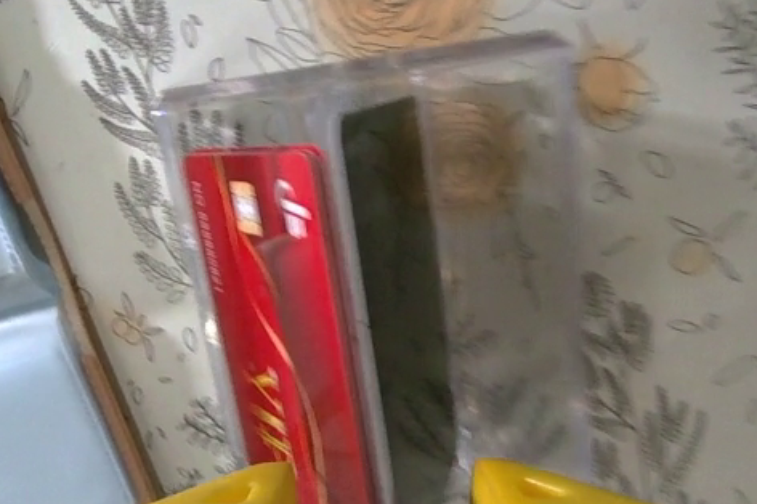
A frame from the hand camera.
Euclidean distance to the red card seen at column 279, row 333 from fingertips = 4.5cm
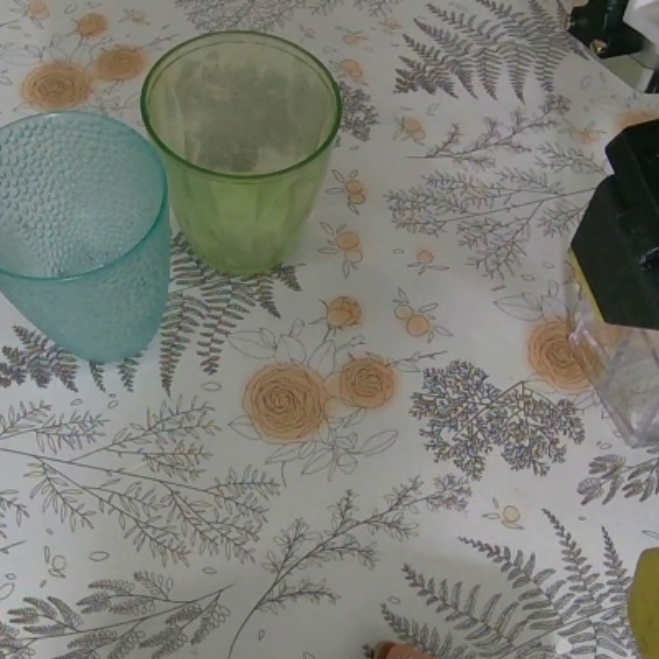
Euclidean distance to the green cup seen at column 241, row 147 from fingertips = 26.8cm
